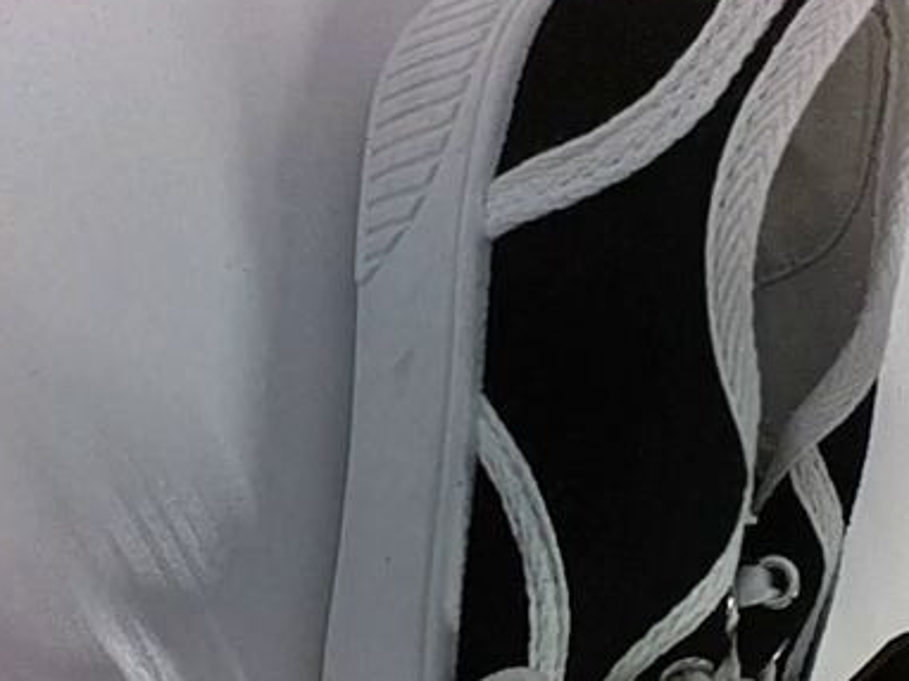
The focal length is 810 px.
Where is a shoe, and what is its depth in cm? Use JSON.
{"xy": [638, 165], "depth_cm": 10.1}
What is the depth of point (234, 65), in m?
0.12
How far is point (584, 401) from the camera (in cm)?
10.8
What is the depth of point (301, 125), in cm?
13.4
